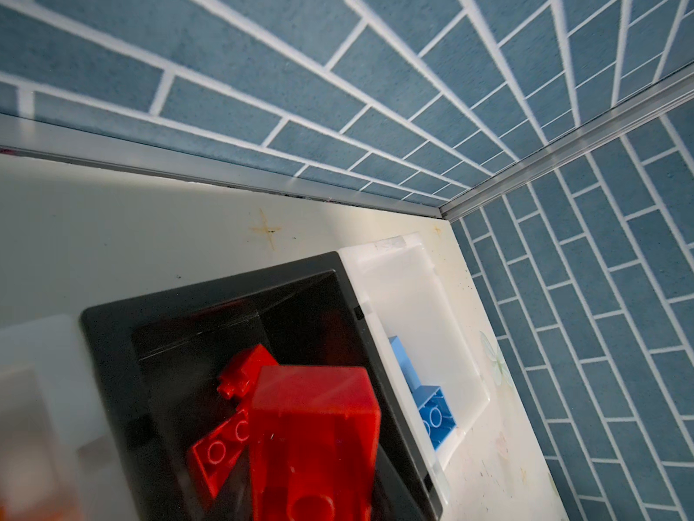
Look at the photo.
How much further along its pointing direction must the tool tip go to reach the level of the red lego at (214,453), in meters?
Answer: 0.030 meters.
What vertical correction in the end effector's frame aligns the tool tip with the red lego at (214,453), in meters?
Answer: Down: 0.048 meters.
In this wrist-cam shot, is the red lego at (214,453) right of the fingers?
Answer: No.
